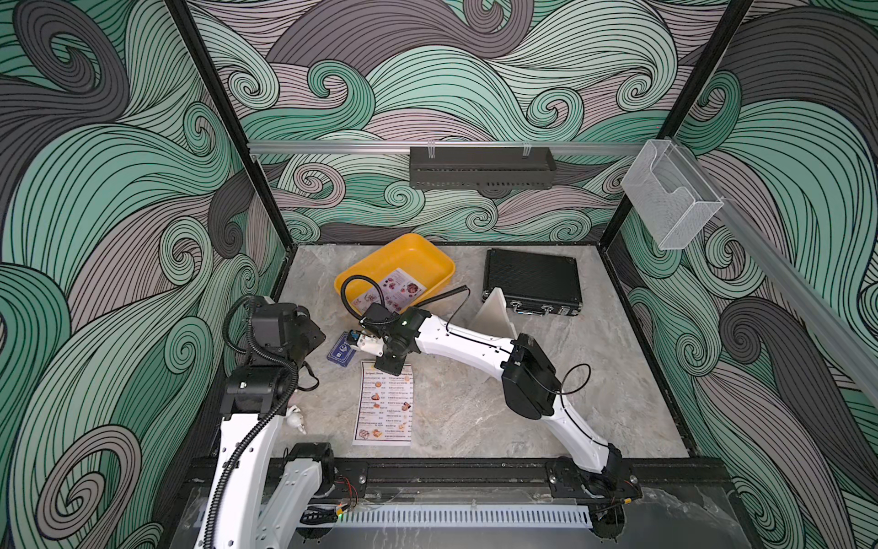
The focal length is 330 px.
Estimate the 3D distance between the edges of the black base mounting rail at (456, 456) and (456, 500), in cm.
8.6
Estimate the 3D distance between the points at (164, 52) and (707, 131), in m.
1.260
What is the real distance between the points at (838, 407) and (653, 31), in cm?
82.5
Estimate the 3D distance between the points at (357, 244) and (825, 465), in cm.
125.2
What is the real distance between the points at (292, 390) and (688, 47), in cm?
112.3
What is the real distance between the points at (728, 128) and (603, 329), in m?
0.585
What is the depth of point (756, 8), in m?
0.706
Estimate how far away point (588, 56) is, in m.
0.818
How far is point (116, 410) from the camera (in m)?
0.595
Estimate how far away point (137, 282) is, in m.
0.639
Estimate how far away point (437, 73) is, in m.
0.840
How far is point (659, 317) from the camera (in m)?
0.992
